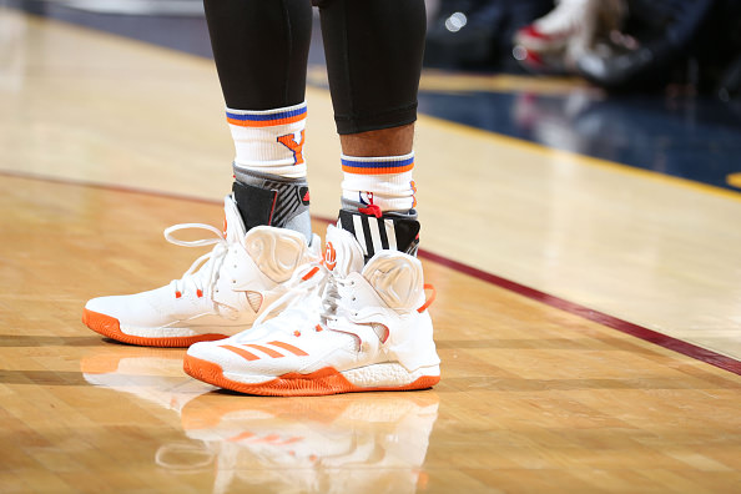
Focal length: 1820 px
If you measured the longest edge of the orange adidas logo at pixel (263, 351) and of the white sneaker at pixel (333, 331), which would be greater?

The white sneaker

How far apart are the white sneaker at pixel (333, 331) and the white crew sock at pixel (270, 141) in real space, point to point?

0.9 feet

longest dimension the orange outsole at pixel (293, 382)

1.0 feet

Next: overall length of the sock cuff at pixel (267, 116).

0.3 feet

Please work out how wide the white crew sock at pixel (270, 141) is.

0.3 feet

